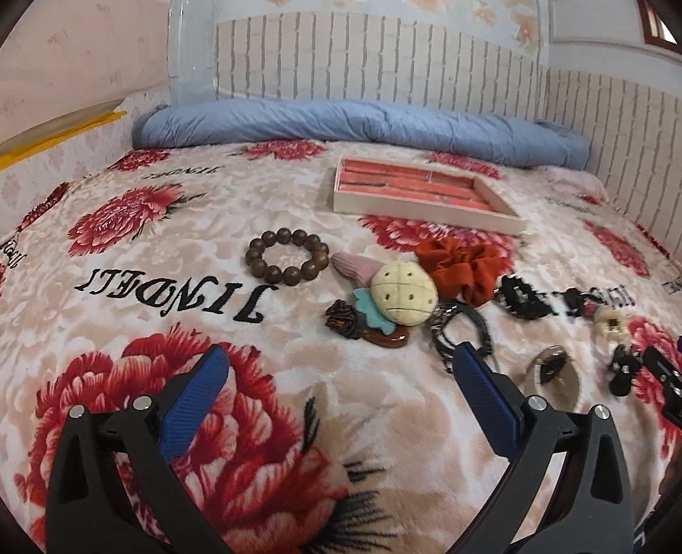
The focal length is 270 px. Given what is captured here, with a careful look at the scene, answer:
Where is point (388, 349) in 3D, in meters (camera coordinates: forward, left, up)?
(0.214, -0.038, -0.059)

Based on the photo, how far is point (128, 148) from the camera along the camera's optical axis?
75.1 centimetres

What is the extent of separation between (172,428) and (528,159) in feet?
4.014

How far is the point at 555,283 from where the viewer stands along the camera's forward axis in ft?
0.994

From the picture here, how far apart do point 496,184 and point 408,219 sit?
0.404 m

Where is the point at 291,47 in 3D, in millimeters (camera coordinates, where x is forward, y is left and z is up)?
(927, 231, 1081)

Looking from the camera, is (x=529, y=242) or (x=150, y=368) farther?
(x=529, y=242)

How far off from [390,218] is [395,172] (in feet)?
0.789

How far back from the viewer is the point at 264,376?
0.180 metres

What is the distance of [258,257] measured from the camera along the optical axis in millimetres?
285

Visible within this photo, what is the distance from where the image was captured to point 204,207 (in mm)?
397

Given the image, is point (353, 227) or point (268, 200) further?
point (268, 200)

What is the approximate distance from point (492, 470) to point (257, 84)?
4.881ft

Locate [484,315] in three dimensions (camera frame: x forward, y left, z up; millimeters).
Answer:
(247, -146, -39)

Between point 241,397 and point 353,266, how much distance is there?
0.546 ft

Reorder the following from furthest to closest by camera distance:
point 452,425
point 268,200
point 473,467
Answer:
point 268,200
point 452,425
point 473,467

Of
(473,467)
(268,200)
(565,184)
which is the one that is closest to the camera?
(473,467)

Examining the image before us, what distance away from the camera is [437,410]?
164mm

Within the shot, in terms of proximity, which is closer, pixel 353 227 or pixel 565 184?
pixel 353 227

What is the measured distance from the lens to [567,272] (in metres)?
0.325

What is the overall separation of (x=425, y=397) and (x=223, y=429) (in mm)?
138

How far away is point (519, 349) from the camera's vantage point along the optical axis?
0.695 feet

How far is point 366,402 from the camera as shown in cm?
17.0
